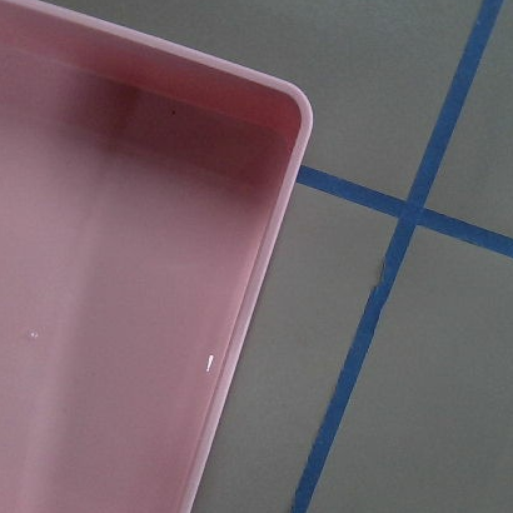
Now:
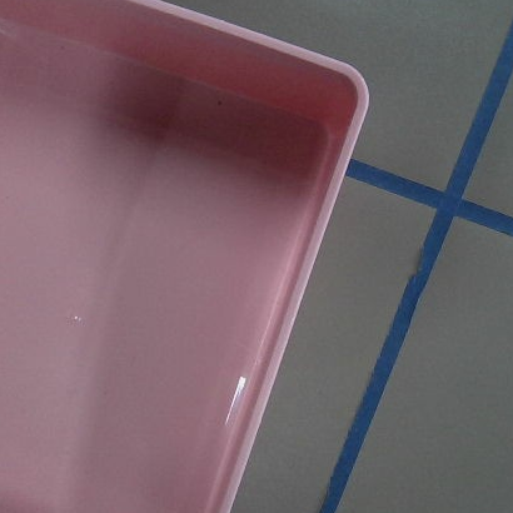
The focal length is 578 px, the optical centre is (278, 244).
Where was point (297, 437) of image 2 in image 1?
[261, 449]
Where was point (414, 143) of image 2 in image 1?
[375, 151]
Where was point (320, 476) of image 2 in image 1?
[285, 487]
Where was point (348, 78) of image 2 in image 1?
[290, 96]
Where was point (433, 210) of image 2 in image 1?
[395, 220]
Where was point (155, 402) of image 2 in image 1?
[117, 417]
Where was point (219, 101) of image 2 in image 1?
[174, 110]
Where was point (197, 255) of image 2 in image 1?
[155, 268]
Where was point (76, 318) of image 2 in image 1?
[34, 334]
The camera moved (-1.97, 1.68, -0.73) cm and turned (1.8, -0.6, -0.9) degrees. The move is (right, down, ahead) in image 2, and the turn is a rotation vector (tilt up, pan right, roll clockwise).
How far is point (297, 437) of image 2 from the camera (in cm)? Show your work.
Match in image 1: (261, 449)
Lens distortion: small
With the camera's turn undone = (261, 449) rotated by (-1.8, 0.6, 0.9) degrees = (263, 469)
Disparity in x = 263 - 297 = -34 px
Pixels from centre = 263 - 278 = -15 px
Depth = (focal length · move right - pixels from centre · move ahead) / disparity = (578 · (-1.97) - (-15) · (-0.73)) / (-34) = (-1138.66 - 10.95) / (-34) = -1149.61 / (-34) = 33.8 cm
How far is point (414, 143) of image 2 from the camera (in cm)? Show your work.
Match in image 1: (375, 151)
Lens distortion: small
With the camera's turn undone = (375, 151) rotated by (-1.8, 0.6, 0.9) degrees = (382, 171)
Disparity in x = 382 - 414 = -32 px
Pixels from centre = 382 - 278 = 104 px
Depth = (focal length · move right - pixels from centre · move ahead) / disparity = (578 · (-1.97) - 104 · (-0.73)) / (-32) = (-1138.66 - (-75.92)) / (-32) = -1062.74 / (-32) = 33.2 cm
